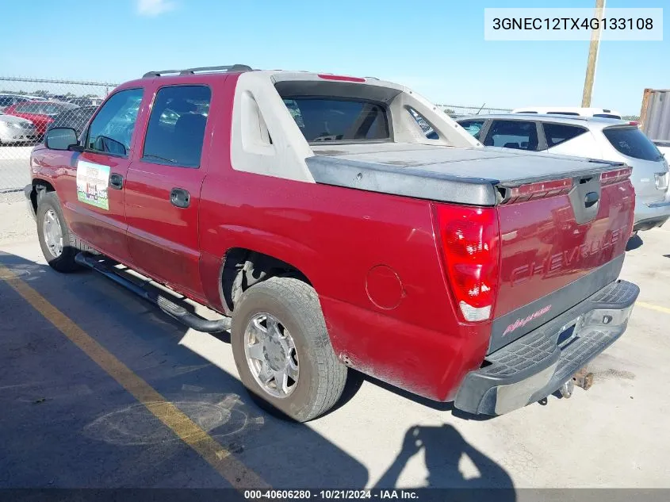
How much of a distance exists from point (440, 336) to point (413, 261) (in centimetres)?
34

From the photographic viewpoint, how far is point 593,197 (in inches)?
103

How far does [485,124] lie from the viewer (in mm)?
7418

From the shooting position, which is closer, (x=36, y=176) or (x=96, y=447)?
(x=96, y=447)

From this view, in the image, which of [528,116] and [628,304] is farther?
[528,116]

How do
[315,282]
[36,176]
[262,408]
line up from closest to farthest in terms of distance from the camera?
1. [315,282]
2. [262,408]
3. [36,176]

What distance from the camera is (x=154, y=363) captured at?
3703mm

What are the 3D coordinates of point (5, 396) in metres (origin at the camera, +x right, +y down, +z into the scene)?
(-2.05, 0.91, 3.23)

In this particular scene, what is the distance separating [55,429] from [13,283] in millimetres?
2975

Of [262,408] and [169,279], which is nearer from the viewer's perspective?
[262,408]

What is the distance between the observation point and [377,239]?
227 centimetres

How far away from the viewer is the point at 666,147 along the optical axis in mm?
9430

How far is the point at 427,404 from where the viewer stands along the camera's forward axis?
3293 mm

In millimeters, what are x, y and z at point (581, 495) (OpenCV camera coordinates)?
(1199, 1188, 2531)

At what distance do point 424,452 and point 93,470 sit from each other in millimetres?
1708

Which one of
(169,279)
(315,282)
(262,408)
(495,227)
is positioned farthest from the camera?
(169,279)

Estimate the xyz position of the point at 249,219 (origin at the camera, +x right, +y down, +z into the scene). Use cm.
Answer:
(-47, -18, 288)

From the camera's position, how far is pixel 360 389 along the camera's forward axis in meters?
3.46

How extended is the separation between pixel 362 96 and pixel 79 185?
2604 millimetres

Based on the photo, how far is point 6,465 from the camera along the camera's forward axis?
2623 mm

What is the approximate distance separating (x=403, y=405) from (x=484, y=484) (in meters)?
0.77

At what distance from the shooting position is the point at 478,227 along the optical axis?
2.06m

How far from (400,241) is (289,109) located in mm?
1582
